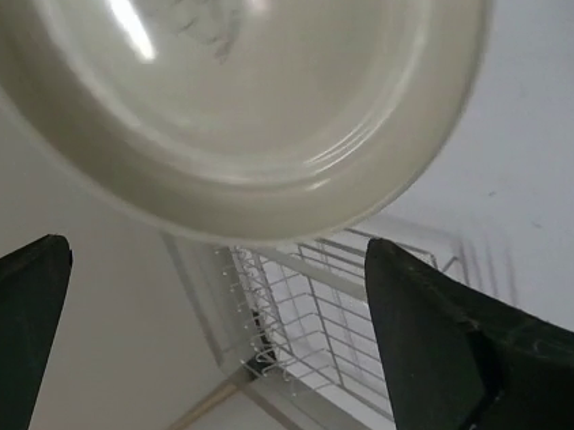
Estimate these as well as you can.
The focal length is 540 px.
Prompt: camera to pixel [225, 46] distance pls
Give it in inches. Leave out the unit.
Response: 7.3

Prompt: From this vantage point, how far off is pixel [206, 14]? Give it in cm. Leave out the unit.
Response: 18.1

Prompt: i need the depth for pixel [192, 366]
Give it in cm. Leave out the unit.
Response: 90.3

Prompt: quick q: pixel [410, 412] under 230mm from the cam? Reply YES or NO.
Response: YES.

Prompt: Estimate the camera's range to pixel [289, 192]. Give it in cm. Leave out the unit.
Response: 21.2

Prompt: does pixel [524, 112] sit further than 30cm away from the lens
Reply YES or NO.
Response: YES.

